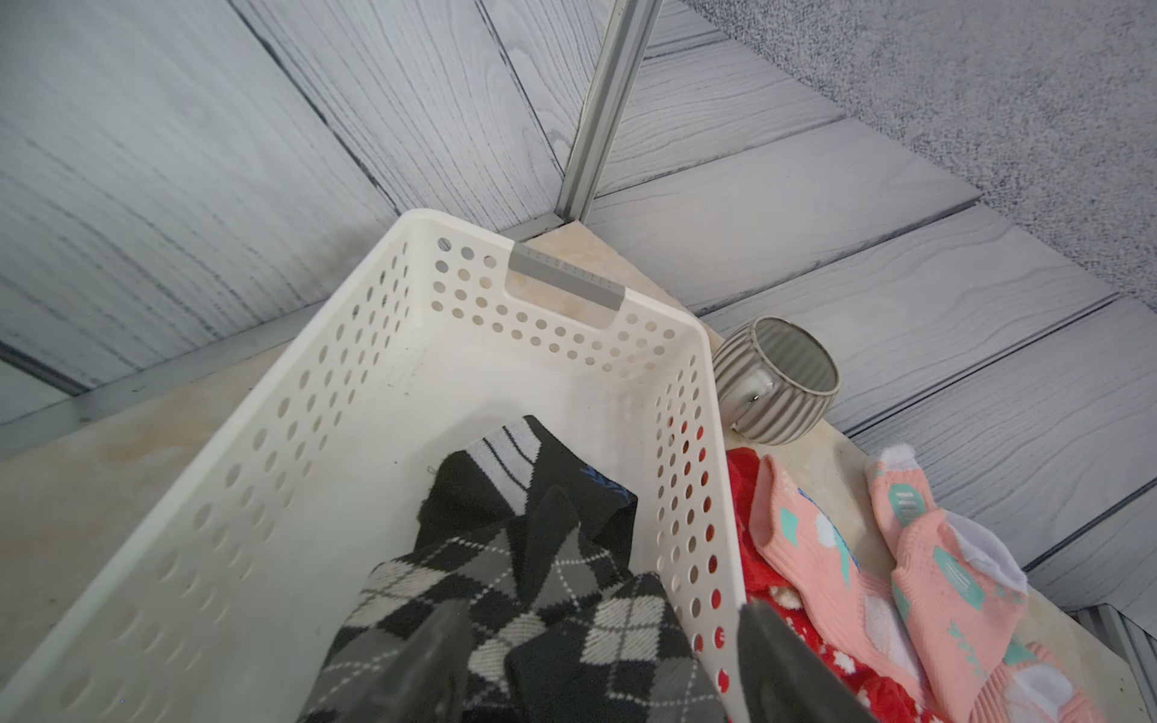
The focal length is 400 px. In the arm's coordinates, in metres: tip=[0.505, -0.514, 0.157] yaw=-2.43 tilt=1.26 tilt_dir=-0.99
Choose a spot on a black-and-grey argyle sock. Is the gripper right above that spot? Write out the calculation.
Black-and-grey argyle sock: at (533, 581)
Spot straight below the gripper: (514, 679)
Gap right in the image ~ 0.005 m
Gap up in the image ~ 0.033 m
Image right, in the arm's axes = (cos(yaw), sin(yaw)) = (cos(-2.43), sin(-2.43)) = (-0.757, -0.653)
Image up, in the arm's axes = (-sin(yaw), cos(yaw)) = (0.653, -0.757)
Move = gap right * image right + gap up * image up = 0.005 * (-0.757, -0.653) + 0.033 * (0.653, -0.757) = (0.018, -0.028) m
Target = tip + move = (0.505, -0.514) + (0.018, -0.028) = (0.523, -0.542) m
Length of the move = sqrt(0.018**2 + (-0.028)**2) = 0.033 m
Lined up (within 0.02 m)? 0.033 >= 0.02, so no
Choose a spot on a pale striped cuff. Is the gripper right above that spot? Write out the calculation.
Pale striped cuff: at (513, 444)
Spot straight below the gripper: (514, 679)
Gap right in the image ~ -0.011 m
Gap up in the image ~ 0.106 m
Image right, in the arm's axes = (cos(yaw), sin(yaw)) = (cos(-2.43), sin(-2.43)) = (-0.757, -0.653)
Image up, in the arm's axes = (-sin(yaw), cos(yaw)) = (0.653, -0.757)
Move = gap right * image right + gap up * image up = -0.011 * (-0.757, -0.653) + 0.106 * (0.653, -0.757) = (0.078, -0.073) m
Target = tip + move = (0.505, -0.514) + (0.078, -0.073) = (0.583, -0.587) m
Length of the move = sqrt(0.078**2 + (-0.073)**2) = 0.107 m
Lined up (within 0.02 m)? 0.107 >= 0.02, so no
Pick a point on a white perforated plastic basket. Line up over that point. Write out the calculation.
White perforated plastic basket: at (399, 263)
Spot straight below the gripper: (514, 679)
Gap right in the image ~ -0.095 m
Gap up in the image ~ 0.179 m
Image right, in the arm's axes = (cos(yaw), sin(yaw)) = (cos(-2.43), sin(-2.43)) = (-0.757, -0.653)
Image up, in the arm's axes = (-sin(yaw), cos(yaw)) = (0.653, -0.757)
Move = gap right * image right + gap up * image up = -0.095 * (-0.757, -0.653) + 0.179 * (0.653, -0.757) = (0.189, -0.073) m
Target = tip + move = (0.505, -0.514) + (0.189, -0.073) = (0.694, -0.587) m
Length of the move = sqrt(0.189**2 + (-0.073)**2) = 0.203 m
Lined up to begin with (within 0.02 m)? 0.203 >= 0.02, so no
